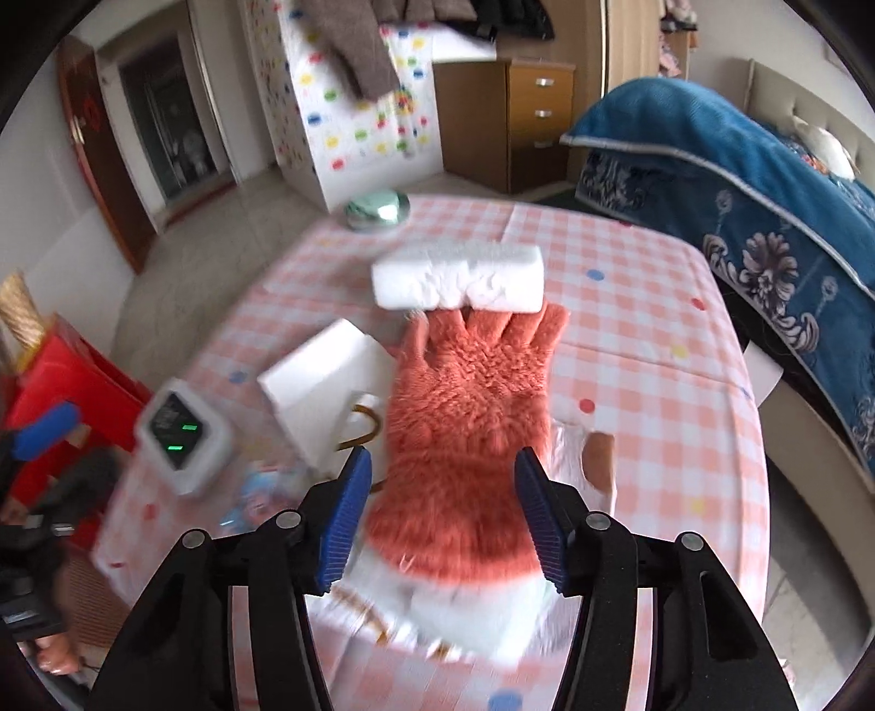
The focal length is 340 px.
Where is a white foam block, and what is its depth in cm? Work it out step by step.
Pixel: (457, 279)
Endpoints: (370, 274), (544, 277)
Size in the image = √((544 − 370)² + (277 − 274)²) = 174 px
True size ≈ 10.1 cm
Depth = focal length × true size / size in the image = 340 × 10.1 / 174 = 19.7 cm
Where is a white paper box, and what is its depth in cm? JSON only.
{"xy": [323, 389], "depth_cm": 19.1}
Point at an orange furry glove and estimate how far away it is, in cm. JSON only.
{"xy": [471, 427], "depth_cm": 15.4}
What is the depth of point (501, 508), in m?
0.113
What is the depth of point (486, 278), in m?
0.180
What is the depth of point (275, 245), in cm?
121.2
